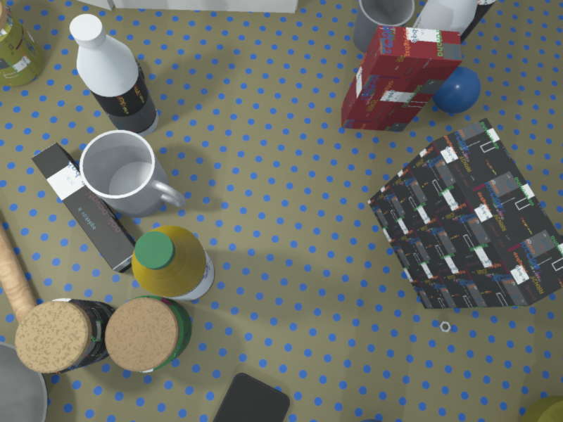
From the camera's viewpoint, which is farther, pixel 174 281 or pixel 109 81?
pixel 109 81

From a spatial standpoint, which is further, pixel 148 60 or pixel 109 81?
pixel 148 60

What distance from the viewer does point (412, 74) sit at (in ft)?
1.54

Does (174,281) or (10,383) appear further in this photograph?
(10,383)

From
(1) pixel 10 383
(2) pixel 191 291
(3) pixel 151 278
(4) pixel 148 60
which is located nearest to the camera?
(3) pixel 151 278

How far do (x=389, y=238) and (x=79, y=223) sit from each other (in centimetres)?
40.0

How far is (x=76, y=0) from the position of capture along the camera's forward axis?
62.0 centimetres

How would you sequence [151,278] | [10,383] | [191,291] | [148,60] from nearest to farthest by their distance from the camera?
[151,278], [191,291], [10,383], [148,60]

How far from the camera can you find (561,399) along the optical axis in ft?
1.68

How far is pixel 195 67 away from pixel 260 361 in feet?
1.40

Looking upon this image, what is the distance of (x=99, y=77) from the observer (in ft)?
1.43

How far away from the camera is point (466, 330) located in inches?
21.63

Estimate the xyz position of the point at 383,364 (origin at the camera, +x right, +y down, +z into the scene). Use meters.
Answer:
(0.132, 0.199, 0.529)

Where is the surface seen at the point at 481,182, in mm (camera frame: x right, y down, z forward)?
(183, -26, 373)

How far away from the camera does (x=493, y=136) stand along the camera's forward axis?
0.39m

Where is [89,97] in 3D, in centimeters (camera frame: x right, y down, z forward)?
(-27.5, -16.2, 58.3)

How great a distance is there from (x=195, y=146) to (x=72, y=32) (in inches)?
8.55

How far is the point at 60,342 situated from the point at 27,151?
0.29m

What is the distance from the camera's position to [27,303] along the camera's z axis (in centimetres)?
48.8

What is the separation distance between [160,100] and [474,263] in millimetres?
462

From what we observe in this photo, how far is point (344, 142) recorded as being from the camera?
60.1 centimetres

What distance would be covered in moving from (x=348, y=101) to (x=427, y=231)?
0.715 ft

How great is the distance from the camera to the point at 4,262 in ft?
1.62
